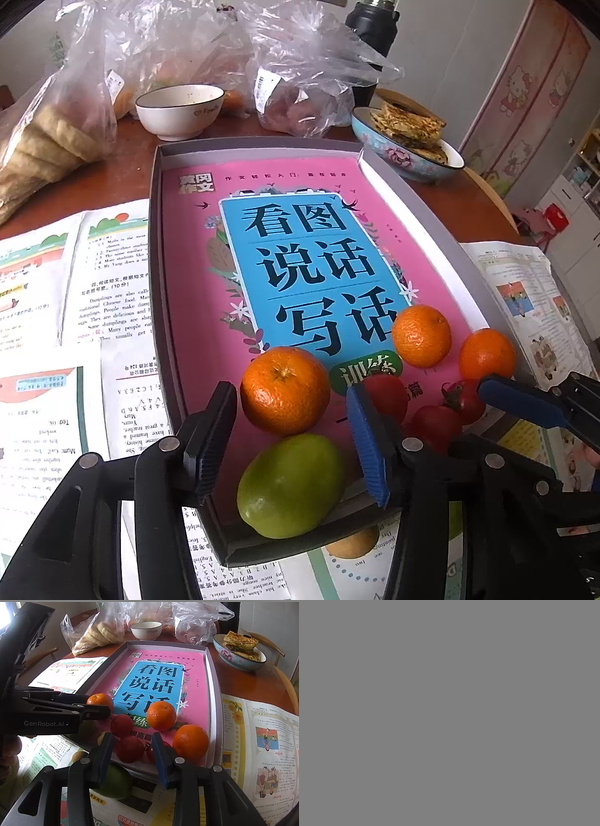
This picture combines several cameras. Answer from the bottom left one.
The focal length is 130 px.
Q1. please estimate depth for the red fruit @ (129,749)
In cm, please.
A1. 13.1 cm

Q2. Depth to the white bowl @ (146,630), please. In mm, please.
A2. 365 mm

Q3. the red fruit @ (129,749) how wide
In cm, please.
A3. 3.3 cm

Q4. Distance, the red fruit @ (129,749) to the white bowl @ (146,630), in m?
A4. 0.366 m

